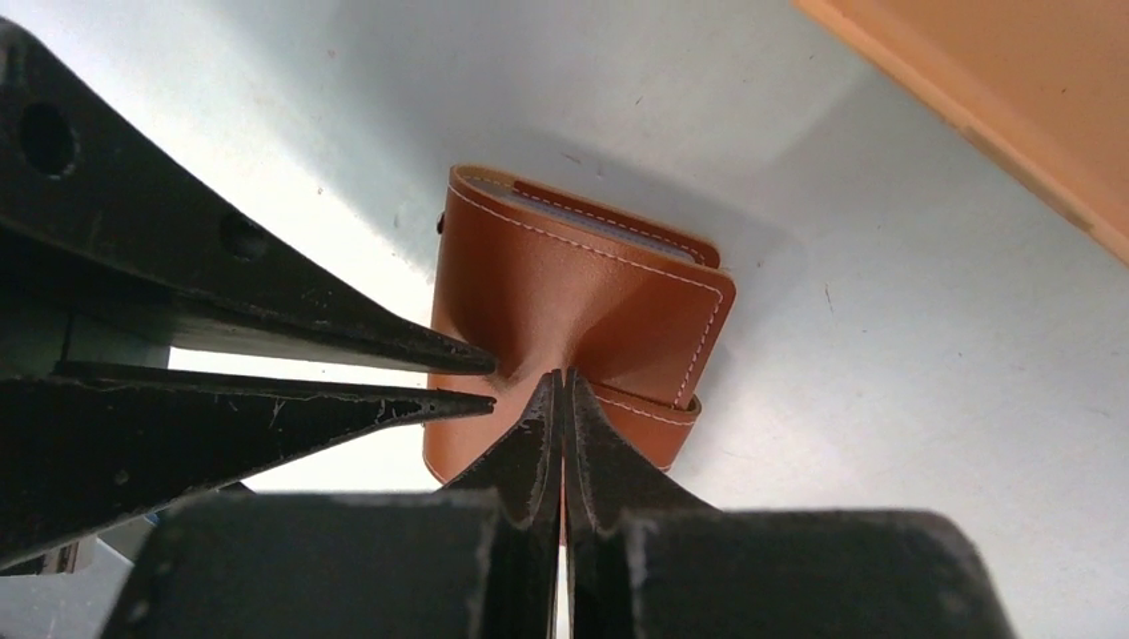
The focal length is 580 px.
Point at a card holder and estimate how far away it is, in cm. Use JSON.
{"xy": [578, 286], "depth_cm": 14.0}
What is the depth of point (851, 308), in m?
0.15
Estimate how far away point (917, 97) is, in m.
0.12
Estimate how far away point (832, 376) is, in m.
0.16
